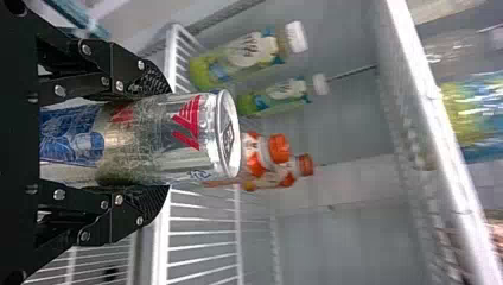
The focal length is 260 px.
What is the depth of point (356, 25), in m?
0.437
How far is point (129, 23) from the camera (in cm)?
39.8
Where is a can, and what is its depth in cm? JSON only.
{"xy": [161, 139], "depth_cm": 14.2}
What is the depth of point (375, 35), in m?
0.432
